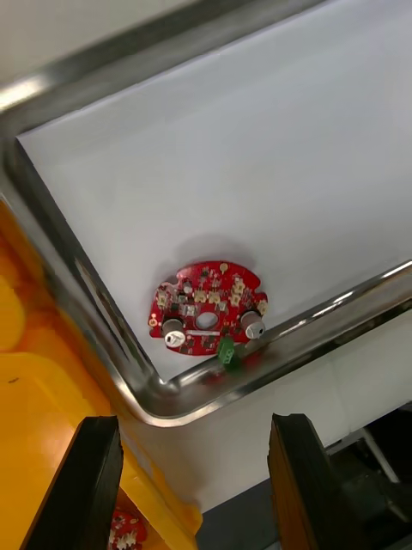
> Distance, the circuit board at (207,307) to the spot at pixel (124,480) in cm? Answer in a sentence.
Going straight from the circuit board at (207,307) to the spot at pixel (124,480) covers 13.1 centimeters.
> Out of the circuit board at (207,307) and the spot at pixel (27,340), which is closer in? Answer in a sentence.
Between the spot at pixel (27,340) and the circuit board at (207,307), the nearer to the camera turns out to be the spot at pixel (27,340).
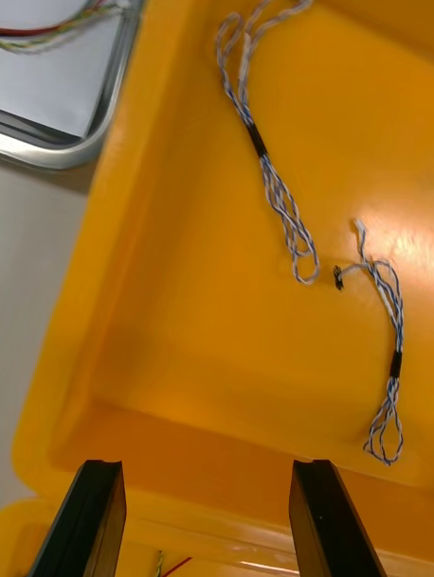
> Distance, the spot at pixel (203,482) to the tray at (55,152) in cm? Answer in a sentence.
Going straight from the spot at pixel (203,482) to the tray at (55,152) covers 20.3 centimeters.
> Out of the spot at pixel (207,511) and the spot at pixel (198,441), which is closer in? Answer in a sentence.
Between the spot at pixel (198,441) and the spot at pixel (207,511), the nearer to the camera turns out to be the spot at pixel (207,511).
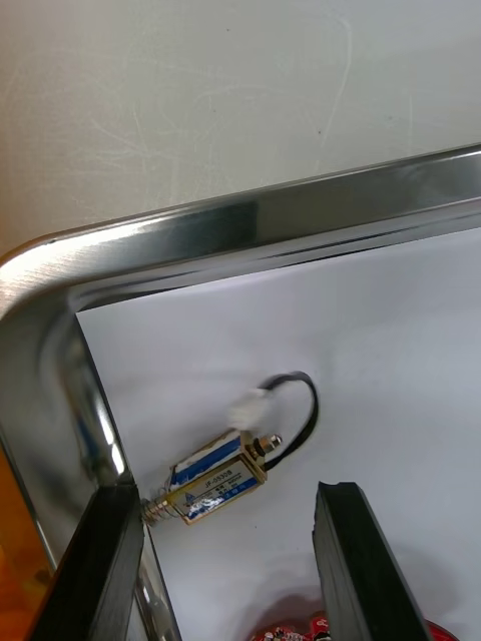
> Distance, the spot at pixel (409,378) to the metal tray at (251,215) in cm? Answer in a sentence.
Going straight from the spot at pixel (409,378) to the metal tray at (251,215) covers 8.3 centimeters.
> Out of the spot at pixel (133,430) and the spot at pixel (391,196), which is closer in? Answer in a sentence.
Between the spot at pixel (391,196) and the spot at pixel (133,430), the nearer to the camera turns out to be the spot at pixel (391,196).
